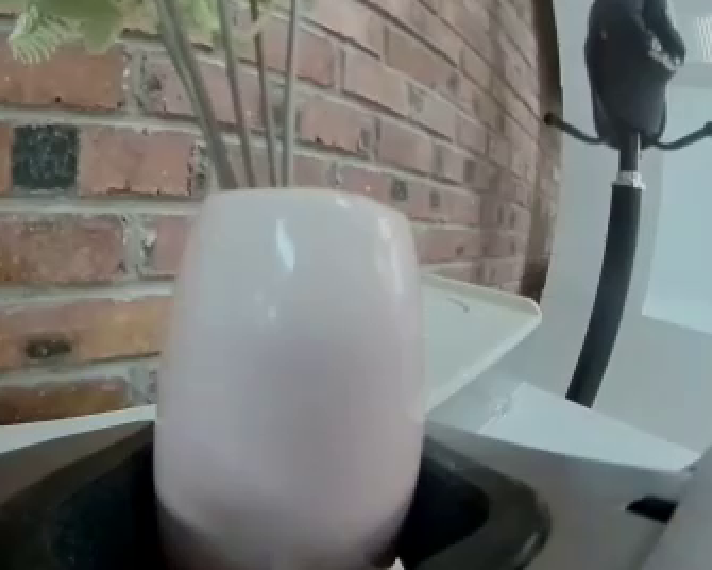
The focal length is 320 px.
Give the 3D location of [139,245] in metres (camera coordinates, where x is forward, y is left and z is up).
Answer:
(0.184, 0.146, 0.027)

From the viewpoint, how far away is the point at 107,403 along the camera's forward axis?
18.5 centimetres

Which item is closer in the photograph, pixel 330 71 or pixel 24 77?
pixel 24 77

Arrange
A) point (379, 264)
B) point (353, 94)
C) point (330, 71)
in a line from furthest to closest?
1. point (353, 94)
2. point (330, 71)
3. point (379, 264)

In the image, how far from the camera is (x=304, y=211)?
0.190 ft

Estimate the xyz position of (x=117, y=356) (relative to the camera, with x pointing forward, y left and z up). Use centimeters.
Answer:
(18.7, 16.8, -5.5)

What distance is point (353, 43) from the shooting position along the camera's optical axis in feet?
0.935

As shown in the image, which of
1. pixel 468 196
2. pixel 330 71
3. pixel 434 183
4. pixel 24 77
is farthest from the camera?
pixel 468 196

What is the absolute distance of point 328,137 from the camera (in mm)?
287

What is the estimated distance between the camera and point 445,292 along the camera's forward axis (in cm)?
33.4

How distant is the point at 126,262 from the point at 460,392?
0.217 m

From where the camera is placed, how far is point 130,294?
0.187 metres

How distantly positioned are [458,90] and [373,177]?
0.803ft

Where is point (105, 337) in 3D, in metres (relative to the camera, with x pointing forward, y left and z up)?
(0.178, 0.172, -0.040)

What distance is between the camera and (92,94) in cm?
13.6

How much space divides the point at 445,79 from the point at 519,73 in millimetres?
377

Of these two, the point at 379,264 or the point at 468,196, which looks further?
the point at 468,196

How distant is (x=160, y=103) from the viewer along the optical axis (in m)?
0.171

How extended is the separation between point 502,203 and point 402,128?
0.373m

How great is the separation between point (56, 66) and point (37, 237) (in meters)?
0.111

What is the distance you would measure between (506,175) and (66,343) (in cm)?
75.0

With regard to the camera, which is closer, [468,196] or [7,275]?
[7,275]

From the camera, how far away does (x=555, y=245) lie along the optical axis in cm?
79.0
